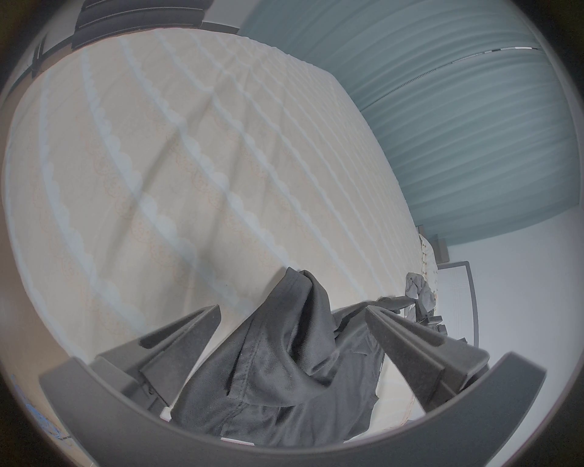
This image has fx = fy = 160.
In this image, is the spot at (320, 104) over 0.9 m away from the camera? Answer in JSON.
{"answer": false}
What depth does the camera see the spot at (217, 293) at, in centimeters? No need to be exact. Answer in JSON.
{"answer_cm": 14}
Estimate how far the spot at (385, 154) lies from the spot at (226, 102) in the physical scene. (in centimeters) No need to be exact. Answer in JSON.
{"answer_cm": 146}
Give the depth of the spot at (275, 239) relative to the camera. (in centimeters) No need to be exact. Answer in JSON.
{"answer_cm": 19}
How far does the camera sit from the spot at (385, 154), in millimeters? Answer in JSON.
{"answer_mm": 1182}
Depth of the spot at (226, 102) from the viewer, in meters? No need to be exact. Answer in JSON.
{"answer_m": 0.18}
